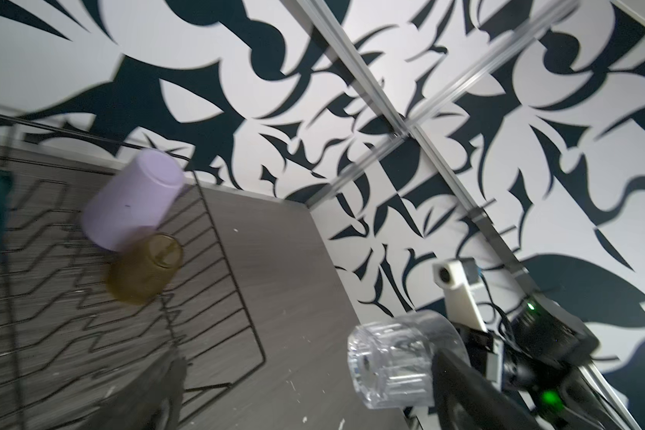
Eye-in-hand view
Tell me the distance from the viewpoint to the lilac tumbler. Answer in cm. Approximately 32.8 cm.
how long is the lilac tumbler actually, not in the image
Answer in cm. Approximately 15.3 cm.
